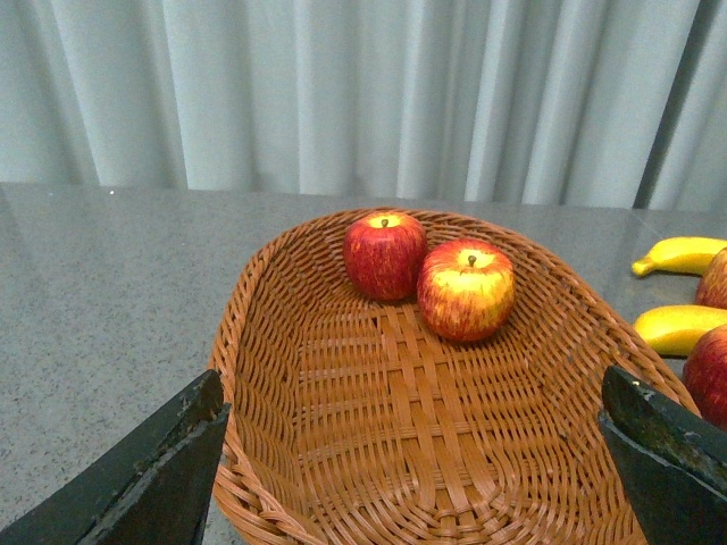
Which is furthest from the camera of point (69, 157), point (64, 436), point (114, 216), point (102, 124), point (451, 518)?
point (69, 157)

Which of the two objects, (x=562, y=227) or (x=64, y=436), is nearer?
(x=64, y=436)

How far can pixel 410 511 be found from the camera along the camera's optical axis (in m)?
0.222

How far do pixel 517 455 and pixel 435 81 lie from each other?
49.3cm

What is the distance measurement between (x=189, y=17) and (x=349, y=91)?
0.701 feet

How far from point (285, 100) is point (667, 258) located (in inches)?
20.02

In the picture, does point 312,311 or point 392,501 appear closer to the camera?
point 392,501

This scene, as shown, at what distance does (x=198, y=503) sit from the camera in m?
0.085

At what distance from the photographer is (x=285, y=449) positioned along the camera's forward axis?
0.799 ft

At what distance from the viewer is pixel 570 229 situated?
0.572m

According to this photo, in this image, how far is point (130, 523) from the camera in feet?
0.207

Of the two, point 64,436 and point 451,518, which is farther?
point 64,436

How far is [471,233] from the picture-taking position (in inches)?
15.82

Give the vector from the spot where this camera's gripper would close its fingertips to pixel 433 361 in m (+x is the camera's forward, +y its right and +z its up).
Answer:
(0.218, 0.040, -0.037)

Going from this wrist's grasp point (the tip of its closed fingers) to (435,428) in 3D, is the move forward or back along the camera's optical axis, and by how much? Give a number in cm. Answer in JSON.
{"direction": "forward", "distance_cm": 16.5}

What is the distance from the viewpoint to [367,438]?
25.9 centimetres

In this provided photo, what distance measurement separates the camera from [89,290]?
1.370 ft

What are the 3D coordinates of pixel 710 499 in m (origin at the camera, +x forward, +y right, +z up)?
(0.071, 0.055, -0.035)

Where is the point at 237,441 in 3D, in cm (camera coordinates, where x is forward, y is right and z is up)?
(19.0, -5.3, -6.8)

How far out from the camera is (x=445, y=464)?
24.5 centimetres

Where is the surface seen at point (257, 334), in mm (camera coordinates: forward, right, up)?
(285, -67, -35)

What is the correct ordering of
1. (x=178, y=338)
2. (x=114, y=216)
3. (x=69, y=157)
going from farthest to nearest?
(x=69, y=157), (x=114, y=216), (x=178, y=338)

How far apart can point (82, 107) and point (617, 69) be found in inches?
28.32

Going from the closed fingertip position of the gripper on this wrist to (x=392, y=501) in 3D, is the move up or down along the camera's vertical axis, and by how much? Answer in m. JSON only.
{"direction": "down", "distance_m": 0.090}

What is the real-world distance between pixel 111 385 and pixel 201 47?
449 mm

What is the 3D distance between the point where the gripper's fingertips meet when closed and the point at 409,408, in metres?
0.189

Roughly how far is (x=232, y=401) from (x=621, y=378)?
0.173 m
